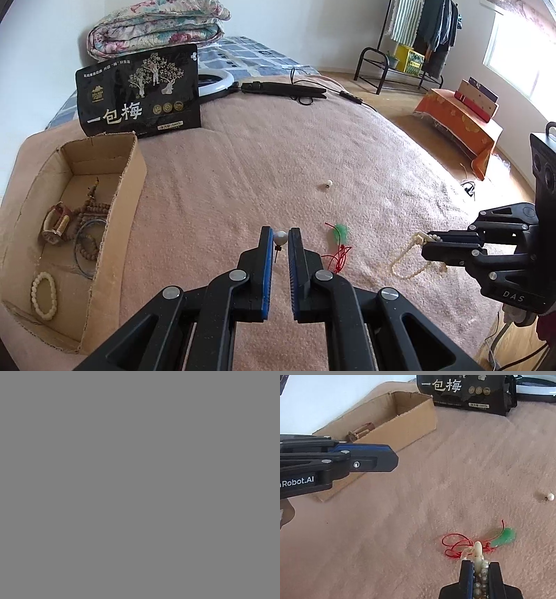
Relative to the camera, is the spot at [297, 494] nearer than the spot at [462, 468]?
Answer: yep
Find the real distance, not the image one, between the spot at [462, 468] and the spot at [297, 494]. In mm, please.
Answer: 229
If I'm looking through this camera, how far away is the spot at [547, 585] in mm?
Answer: 158
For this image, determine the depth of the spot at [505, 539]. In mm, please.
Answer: 202
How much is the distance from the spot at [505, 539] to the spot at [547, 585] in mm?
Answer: 62
